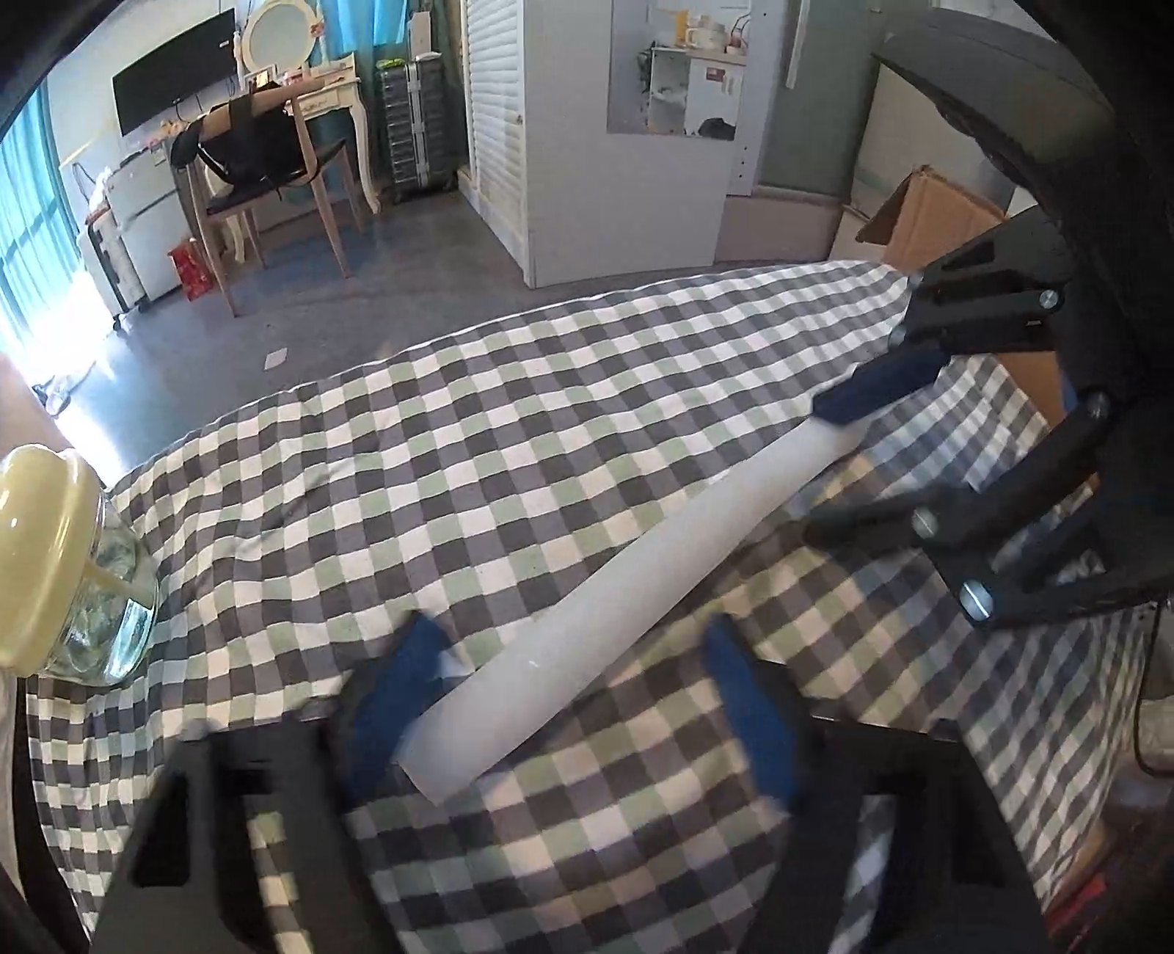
the white tube at pixel <536, 677> real width = 21 millimeters
